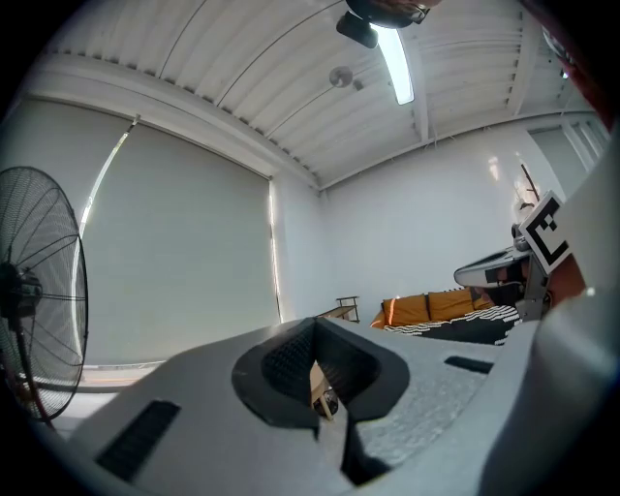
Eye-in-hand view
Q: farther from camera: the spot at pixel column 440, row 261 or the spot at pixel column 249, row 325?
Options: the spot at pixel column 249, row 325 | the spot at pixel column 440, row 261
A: the spot at pixel column 440, row 261
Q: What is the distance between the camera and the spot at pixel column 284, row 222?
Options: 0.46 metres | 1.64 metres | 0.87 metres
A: 1.64 metres
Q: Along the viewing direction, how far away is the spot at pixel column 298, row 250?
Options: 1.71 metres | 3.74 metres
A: 1.71 metres
